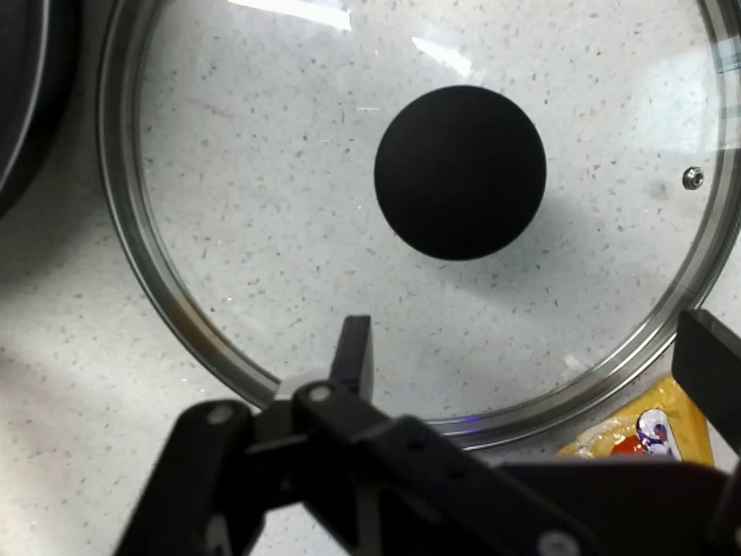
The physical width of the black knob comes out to 6cm.
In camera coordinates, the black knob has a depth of 18cm.
